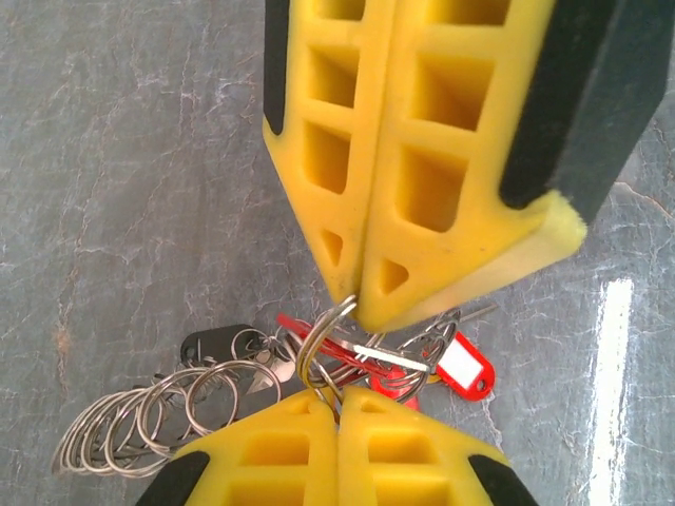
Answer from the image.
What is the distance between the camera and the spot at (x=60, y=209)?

30cm

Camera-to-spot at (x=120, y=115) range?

33cm

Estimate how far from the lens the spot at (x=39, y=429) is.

24cm

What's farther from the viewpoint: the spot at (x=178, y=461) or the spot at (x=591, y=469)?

the spot at (x=591, y=469)

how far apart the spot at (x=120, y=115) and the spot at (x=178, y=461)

33cm

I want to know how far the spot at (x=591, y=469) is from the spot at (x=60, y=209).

36cm

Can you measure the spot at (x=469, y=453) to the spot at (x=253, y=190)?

24cm

